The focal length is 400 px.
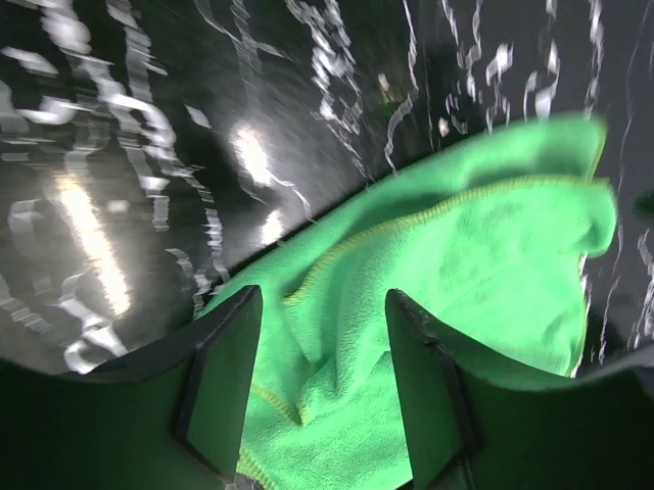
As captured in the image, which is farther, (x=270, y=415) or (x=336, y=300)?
(x=270, y=415)

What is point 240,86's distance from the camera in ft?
0.644

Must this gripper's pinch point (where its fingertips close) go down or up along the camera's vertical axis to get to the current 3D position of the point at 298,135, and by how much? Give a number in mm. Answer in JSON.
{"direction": "up", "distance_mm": 80}

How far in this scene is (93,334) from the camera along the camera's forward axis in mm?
208

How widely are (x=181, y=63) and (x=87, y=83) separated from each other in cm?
4.1

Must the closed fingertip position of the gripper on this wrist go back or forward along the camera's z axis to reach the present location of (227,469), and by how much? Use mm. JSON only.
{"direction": "back", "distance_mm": 46}

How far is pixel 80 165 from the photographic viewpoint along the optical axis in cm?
18.3

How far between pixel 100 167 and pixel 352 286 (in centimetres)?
13.8

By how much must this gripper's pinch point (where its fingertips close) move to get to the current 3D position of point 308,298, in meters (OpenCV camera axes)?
(-0.010, 0.009, 0.079)

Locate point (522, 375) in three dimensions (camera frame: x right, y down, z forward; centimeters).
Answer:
(3.5, 2.3, 7.1)

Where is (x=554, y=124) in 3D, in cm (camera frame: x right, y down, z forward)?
(14.9, -8.3, 26.1)

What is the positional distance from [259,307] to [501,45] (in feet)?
0.713

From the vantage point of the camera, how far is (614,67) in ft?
0.907

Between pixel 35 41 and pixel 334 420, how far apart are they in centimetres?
25.8

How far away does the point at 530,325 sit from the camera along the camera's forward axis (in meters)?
0.319

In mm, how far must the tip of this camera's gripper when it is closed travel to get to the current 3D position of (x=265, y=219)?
87

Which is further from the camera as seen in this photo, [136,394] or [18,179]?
[18,179]

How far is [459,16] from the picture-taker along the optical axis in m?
0.225

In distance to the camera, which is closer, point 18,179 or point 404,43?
point 18,179

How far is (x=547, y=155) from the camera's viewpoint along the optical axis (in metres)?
0.264

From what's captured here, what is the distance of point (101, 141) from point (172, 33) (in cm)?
5.9

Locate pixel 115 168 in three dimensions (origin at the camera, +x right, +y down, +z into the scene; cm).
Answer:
(-10.1, -3.8, 18.8)

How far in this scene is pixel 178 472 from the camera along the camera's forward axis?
7.6 cm

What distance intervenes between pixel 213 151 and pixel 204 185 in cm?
1.8

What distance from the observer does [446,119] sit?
0.794 ft

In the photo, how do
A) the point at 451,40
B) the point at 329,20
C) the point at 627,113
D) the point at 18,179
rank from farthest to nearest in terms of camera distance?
1. the point at 627,113
2. the point at 451,40
3. the point at 329,20
4. the point at 18,179

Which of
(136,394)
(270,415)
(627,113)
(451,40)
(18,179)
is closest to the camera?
(136,394)
